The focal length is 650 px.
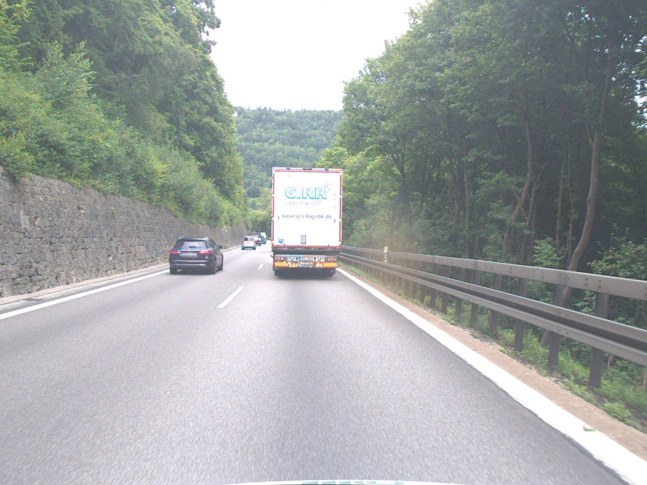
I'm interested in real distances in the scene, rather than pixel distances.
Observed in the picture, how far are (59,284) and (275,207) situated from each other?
7.80 m

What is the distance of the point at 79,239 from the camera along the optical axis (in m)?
20.8

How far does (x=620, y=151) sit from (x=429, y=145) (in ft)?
58.3

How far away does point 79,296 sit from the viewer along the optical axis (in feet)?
52.8

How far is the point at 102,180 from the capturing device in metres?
25.8

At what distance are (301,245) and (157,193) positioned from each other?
15.2 meters

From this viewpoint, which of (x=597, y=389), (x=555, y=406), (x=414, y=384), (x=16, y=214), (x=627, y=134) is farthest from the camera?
(x=627, y=134)

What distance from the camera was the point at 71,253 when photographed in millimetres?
19913

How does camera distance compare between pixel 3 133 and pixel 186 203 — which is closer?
pixel 3 133

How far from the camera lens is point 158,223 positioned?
34747mm

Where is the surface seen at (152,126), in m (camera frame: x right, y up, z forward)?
(-13.28, 8.58, 50.63)

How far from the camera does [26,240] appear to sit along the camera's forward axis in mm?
16664

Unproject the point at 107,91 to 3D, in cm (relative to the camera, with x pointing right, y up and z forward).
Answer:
(-1369, 914, 4126)

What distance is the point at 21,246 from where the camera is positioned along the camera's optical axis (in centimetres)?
1622

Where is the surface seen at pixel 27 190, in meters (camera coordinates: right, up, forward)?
(-7.97, 1.35, 17.52)

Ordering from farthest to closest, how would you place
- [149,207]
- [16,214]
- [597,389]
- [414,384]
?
[149,207] → [16,214] → [597,389] → [414,384]

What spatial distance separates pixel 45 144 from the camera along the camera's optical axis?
19.9m

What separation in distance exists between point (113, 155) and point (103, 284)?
8.40 meters

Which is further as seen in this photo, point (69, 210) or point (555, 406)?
point (69, 210)

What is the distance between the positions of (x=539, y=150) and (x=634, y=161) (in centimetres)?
341

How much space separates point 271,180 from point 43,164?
738 centimetres

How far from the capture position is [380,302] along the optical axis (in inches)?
616

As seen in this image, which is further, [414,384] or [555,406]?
[414,384]
